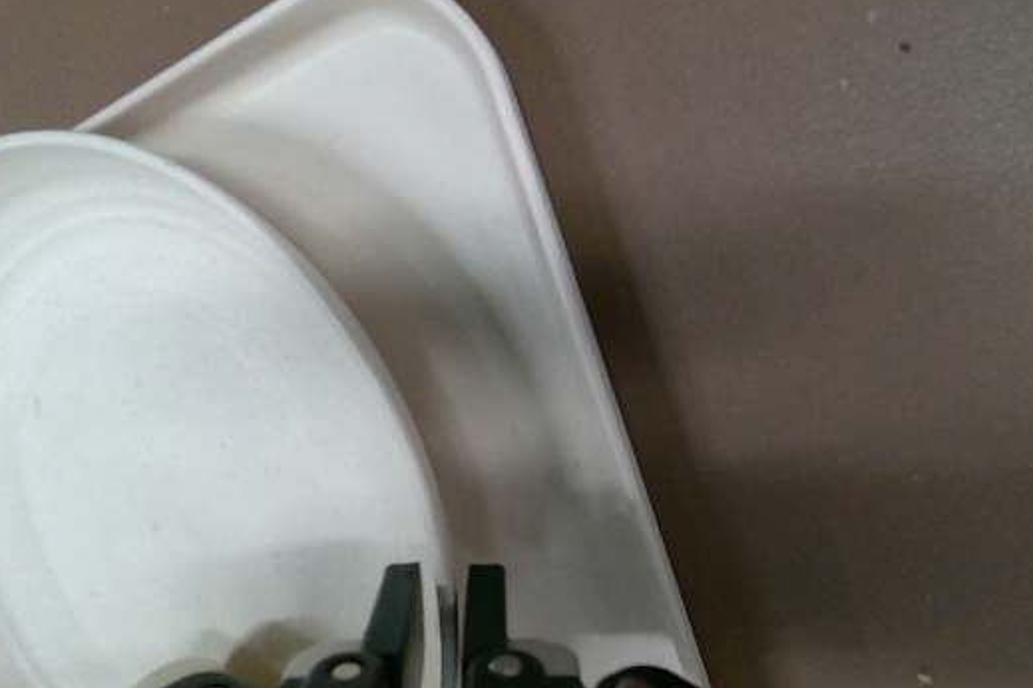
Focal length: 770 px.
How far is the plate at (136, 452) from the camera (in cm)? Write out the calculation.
Physical size ≈ 14.1 cm
Edge pixels: (43, 134), (179, 665)
Apparent size = √((179 − 43)² + (665 − 134)²) = 548 px
Distance = focal length × physical size / apparent size = 770 × 14.1 / 548 = 19.8 cm
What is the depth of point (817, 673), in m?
0.15
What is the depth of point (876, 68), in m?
0.13
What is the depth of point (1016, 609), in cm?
13.4
